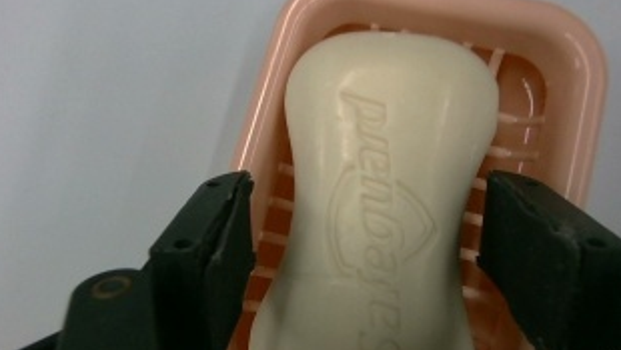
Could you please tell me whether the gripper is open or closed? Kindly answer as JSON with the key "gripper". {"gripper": "open"}
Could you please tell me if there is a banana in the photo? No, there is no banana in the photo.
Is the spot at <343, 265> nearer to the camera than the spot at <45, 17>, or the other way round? The spot at <343, 265>.
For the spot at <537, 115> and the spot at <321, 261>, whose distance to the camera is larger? The spot at <537, 115>.
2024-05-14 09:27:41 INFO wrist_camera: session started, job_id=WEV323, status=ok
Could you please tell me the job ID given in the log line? The job ID is WEV323.
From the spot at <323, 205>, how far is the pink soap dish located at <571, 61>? 0.072 m.
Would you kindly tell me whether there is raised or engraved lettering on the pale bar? Yes, the pale bar has lettering on it.
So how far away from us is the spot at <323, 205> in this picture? 0.086 m.
